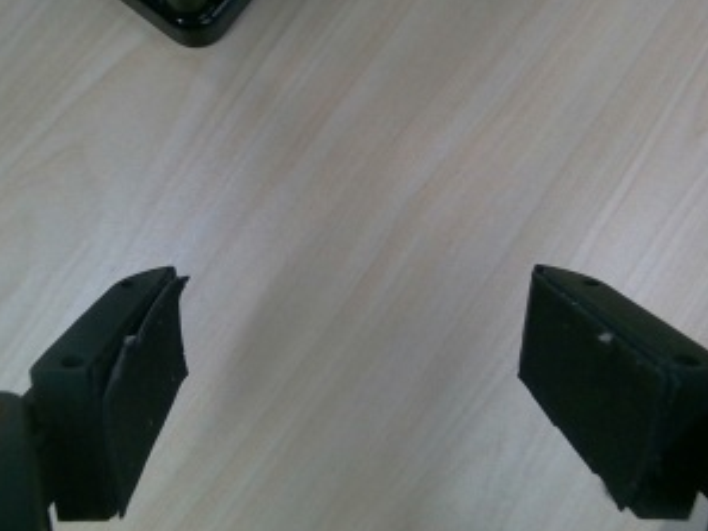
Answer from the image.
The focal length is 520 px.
estimated depth of pixel 256,79 = 18 centimeters
estimated depth of pixel 82,139 = 17 centimeters
estimated depth of pixel 451,517 = 19 centimeters
estimated depth of pixel 263,17 = 19 centimeters
estimated depth of pixel 649,5 = 22 centimeters
estimated depth of pixel 115,346 = 7 centimeters
viewer distance to pixel 590,451 = 8 centimeters
